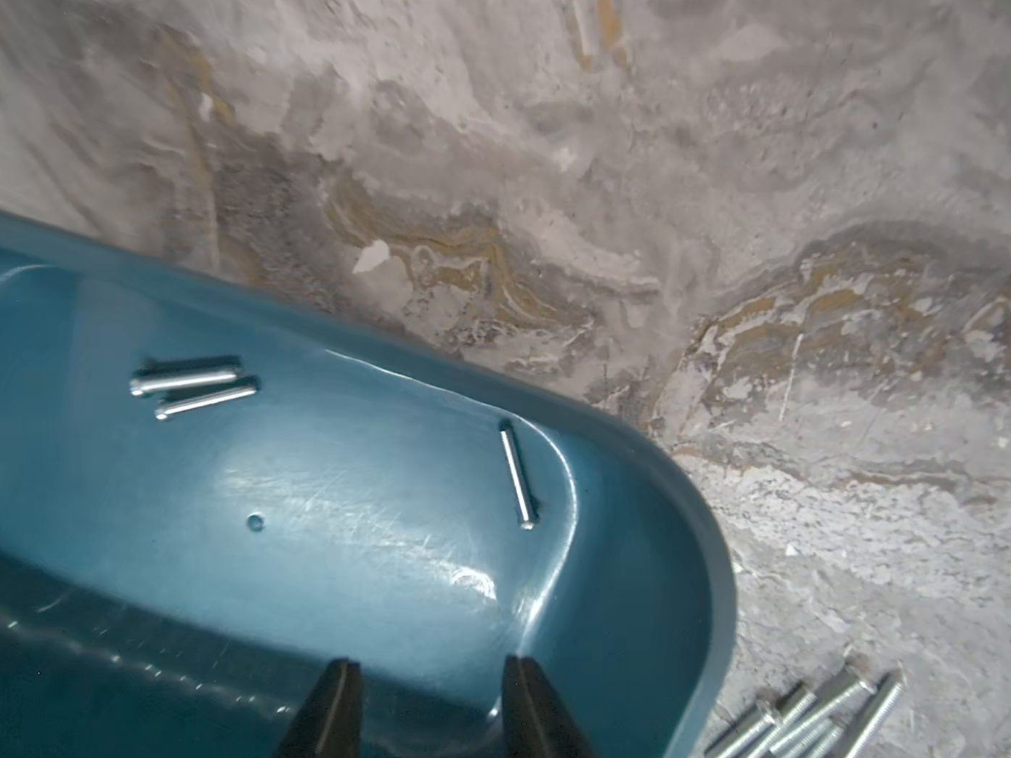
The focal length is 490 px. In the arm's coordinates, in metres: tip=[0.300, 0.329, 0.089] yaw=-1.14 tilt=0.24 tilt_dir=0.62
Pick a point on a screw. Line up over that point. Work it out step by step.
Screw: pixel (873, 715)
Going straight down, the gripper lands at: (451, 509)
Offset right in the picture: about 0.159 m
Offset up in the picture: about -0.075 m
Picture right, in the arm's axes = (cos(yaw), sin(yaw)) = (cos(-1.14), sin(-1.14)) = (0.418, -0.909)
Picture up, in the arm's axes = (-sin(yaw), cos(yaw)) = (0.909, 0.418)
Move = offset right * picture right + offset up * picture up = 0.159 * (0.418, -0.909) + (-0.075) * (0.909, 0.418) = (-0.002, -0.176) m
New position = tip + move = (0.300, 0.329) + (-0.002, -0.176) = (0.298, 0.153) m
Length of the move = sqrt((-0.002)^2 + (-0.176)^2) = 0.176 m
Already lined up (within 0.02 m)? 0.176 >= 0.02, so no
